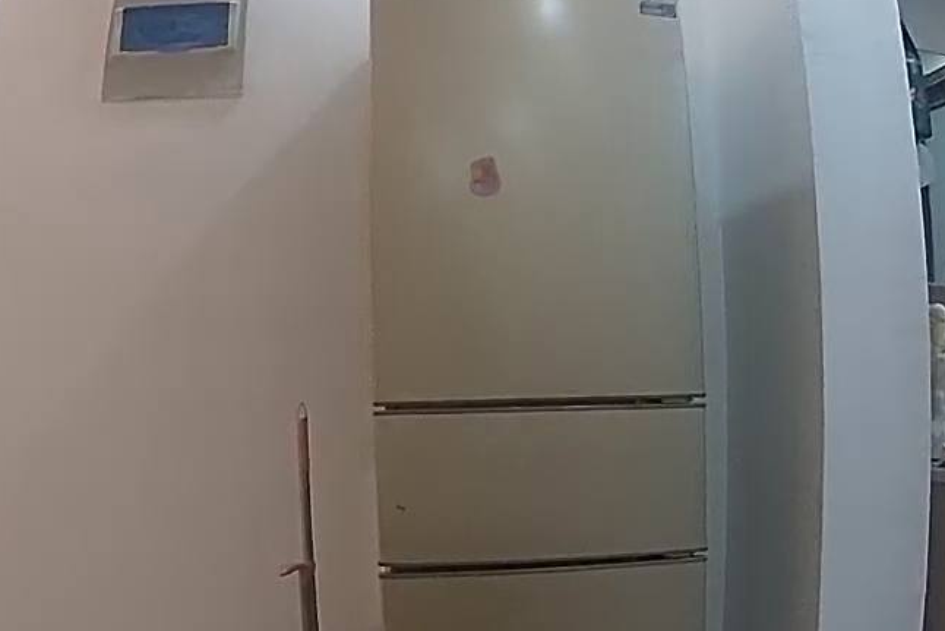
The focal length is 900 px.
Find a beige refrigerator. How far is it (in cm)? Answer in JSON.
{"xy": [539, 333], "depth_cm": 136.5}
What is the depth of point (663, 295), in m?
1.39
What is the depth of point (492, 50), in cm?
135.1
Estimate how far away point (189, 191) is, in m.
1.78
